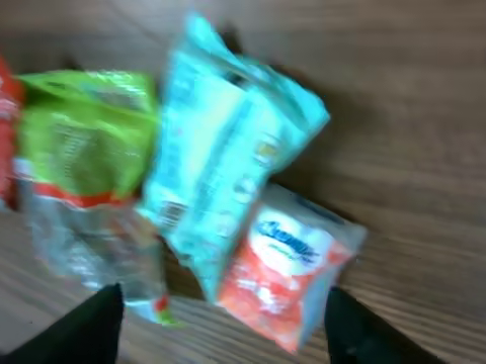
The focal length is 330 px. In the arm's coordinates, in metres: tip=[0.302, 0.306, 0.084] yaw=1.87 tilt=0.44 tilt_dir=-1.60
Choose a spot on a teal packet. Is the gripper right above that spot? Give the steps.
Teal packet: at (227, 152)
Going straight down, the gripper lands at: (278, 225)
Offset right in the image ~ -0.022 m
Offset up in the image ~ 0.033 m
Image right, in the arm's axes = (cos(yaw), sin(yaw)) = (cos(1.87), sin(1.87)) = (-0.295, 0.956)
Image up, in the arm's axes = (-sin(yaw), cos(yaw)) = (-0.956, -0.295)
Move = offset right * image right + offset up * image up = -0.022 * (-0.295, 0.956) + 0.033 * (-0.956, -0.295) = (-0.025, -0.031) m
New position = tip + move = (0.302, 0.306) + (-0.025, -0.031) = (0.277, 0.275) m
Length of the move = sqrt((-0.025)**2 + (-0.031)**2) = 0.040 m
Lined up (within 0.02 m)? 0.040 >= 0.02, so no
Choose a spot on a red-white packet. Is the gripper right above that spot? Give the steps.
Red-white packet: at (293, 264)
Going straight down, the gripper lands at: (278, 225)
Offset right in the image ~ 0.009 m
Offset up in the image ~ -0.016 m
Image right, in the arm's axes = (cos(yaw), sin(yaw)) = (cos(1.87), sin(1.87)) = (-0.295, 0.956)
Image up, in the arm's axes = (-sin(yaw), cos(yaw)) = (-0.956, -0.295)
Move = offset right * image right + offset up * image up = 0.009 * (-0.295, 0.956) + (-0.016) * (-0.956, -0.295) = (0.013, 0.013) m
New position = tip + move = (0.302, 0.306) + (0.013, 0.013) = (0.315, 0.319) m
Length of the move = sqrt(0.013**2 + 0.013**2) = 0.018 m
Lined up (within 0.02 m)? 0.018 < 0.02, so yes
